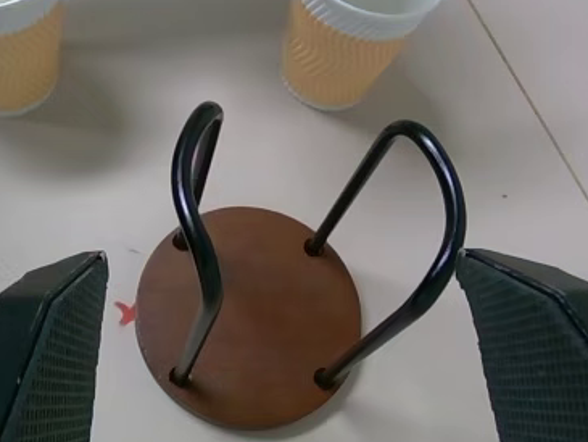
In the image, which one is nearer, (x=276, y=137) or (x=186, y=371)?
(x=186, y=371)

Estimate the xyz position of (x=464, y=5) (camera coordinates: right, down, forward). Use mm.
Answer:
(112, -143, 434)

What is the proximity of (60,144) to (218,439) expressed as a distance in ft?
0.543

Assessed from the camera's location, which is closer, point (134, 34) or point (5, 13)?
point (5, 13)

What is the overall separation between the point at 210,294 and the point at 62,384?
4.29 inches

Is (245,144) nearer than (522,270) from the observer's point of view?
No

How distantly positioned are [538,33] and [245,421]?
32.5 cm

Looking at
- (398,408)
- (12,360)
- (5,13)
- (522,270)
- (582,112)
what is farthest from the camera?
(582,112)

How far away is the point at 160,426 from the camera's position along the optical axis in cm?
26.9

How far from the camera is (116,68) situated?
0.344 metres

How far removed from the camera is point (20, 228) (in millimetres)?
291

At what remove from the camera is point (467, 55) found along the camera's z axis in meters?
0.414

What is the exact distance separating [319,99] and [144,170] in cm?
10.7

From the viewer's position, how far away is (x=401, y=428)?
0.296 meters

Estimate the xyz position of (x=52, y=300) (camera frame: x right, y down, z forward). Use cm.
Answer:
(-3.0, 1.0, 7.7)

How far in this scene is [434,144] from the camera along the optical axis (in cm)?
20.8

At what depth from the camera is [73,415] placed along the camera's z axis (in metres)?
0.082

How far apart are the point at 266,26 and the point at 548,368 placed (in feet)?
1.092

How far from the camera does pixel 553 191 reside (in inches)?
15.03

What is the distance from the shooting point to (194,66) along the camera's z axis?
357mm

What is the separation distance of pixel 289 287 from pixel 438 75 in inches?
7.10

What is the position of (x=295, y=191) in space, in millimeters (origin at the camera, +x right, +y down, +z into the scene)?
(0, -16, 338)

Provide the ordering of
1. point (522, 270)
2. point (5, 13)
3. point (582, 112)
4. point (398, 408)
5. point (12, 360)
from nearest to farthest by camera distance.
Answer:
point (12, 360) < point (522, 270) < point (5, 13) < point (398, 408) < point (582, 112)
